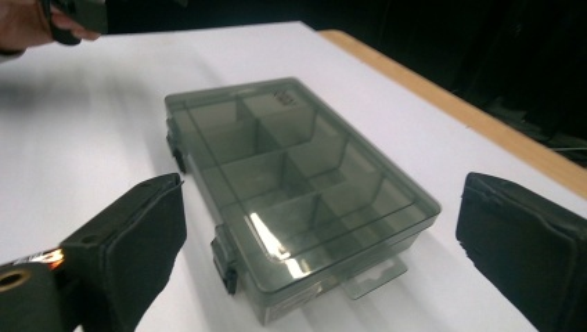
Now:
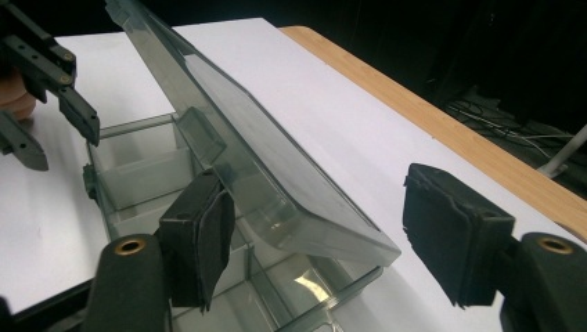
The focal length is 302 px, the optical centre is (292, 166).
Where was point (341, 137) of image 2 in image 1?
[381, 124]
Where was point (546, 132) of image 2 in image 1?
[574, 144]
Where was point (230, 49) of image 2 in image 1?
[274, 47]
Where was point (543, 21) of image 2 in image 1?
[572, 33]
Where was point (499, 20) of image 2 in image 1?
[525, 31]
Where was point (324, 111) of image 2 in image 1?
[364, 102]
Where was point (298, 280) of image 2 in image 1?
hidden
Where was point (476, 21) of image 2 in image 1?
[502, 32]
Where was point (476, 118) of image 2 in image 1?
hidden
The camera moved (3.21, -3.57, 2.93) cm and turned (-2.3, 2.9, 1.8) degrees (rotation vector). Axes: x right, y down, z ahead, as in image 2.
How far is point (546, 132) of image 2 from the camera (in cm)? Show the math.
In image 1: (574, 144)
Lens distortion: small
With the camera's turn undone = (574, 144) rotated by (2.3, -2.9, -1.8) degrees = (547, 125)
Disparity in y = 125 - 132 = -7 px, too small to triangulate
Depth by eye ~ 161.2 cm
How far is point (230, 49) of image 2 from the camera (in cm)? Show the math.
In image 1: (274, 47)
Lens distortion: small
With the camera's turn undone = (274, 47) rotated by (2.3, -2.9, -1.8) degrees = (254, 33)
Disparity in x = 254 - 230 = 24 px
Pixels from centre = 254 - 292 = -38 px
Depth = (focal length * move right - pixels from centre * move ahead) / disparity = (302 * 3.21 - (-38) * 2.93) / 24 = (969.42 - (-111.34)) / 24 = 1080.76 / 24 = 45.0 cm
